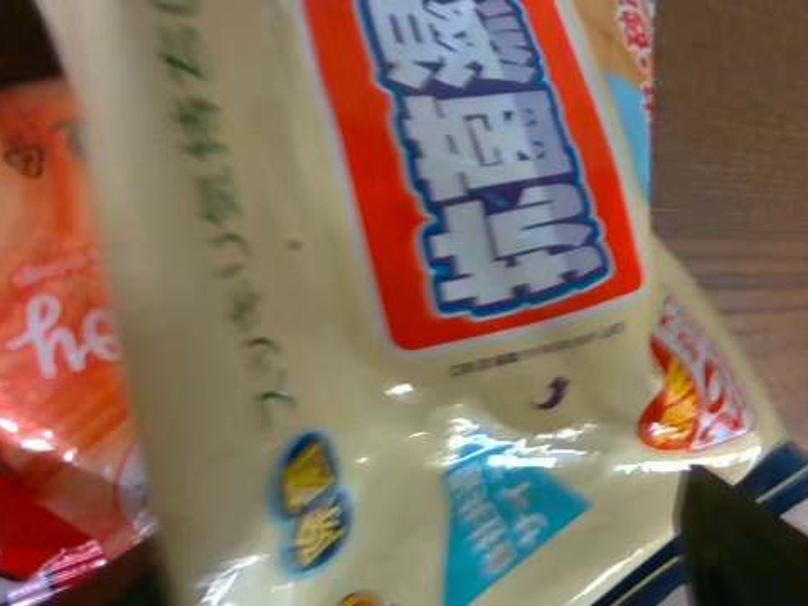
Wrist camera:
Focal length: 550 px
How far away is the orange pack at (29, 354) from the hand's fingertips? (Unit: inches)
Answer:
2.8 in
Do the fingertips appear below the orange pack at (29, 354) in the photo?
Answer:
yes
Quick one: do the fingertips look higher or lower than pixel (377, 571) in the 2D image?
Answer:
higher
